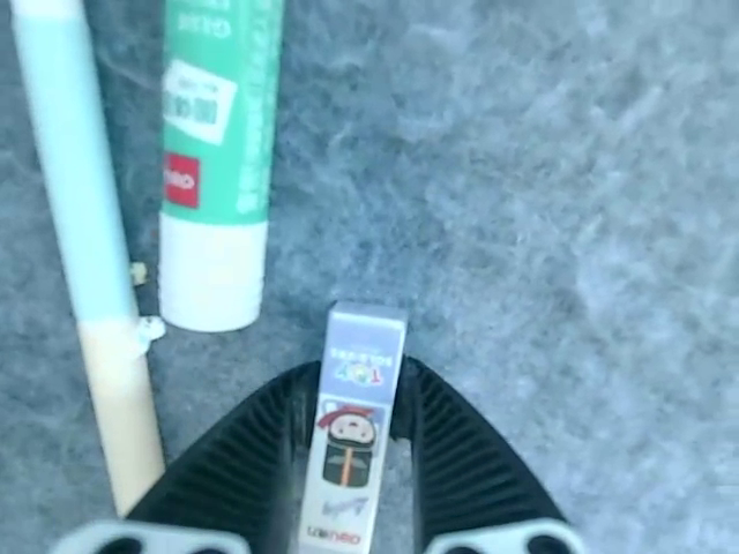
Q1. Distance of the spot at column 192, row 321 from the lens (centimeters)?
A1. around 10.1 centimeters

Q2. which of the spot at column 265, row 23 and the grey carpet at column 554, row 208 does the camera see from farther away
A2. the grey carpet at column 554, row 208

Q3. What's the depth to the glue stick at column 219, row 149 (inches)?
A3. around 3.5 inches

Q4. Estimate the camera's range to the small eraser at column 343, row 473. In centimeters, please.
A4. around 11.1 centimeters

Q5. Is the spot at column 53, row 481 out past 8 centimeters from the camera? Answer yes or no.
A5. yes

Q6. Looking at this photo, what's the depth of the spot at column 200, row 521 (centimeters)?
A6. around 7.8 centimeters

